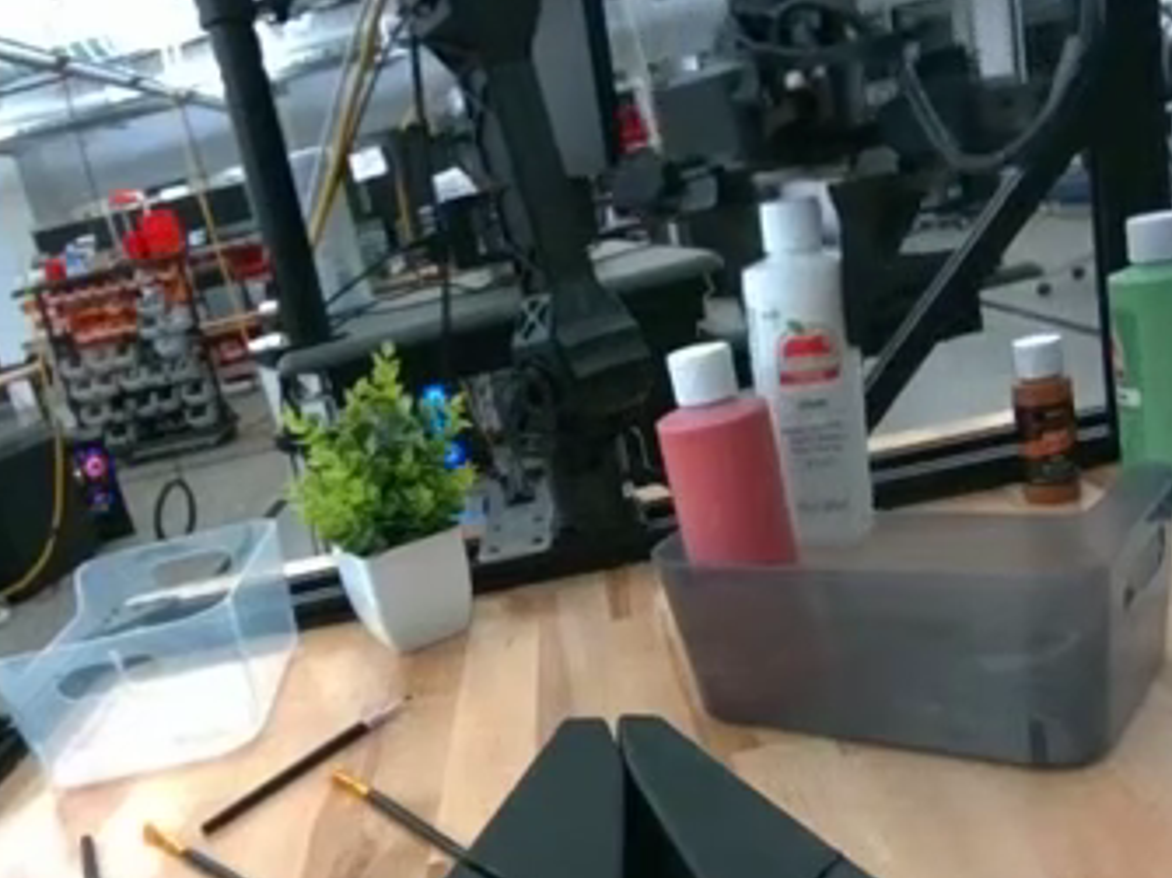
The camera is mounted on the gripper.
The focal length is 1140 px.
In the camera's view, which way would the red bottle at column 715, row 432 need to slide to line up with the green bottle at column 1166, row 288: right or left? Right.
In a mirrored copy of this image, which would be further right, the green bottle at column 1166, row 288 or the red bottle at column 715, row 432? The red bottle.
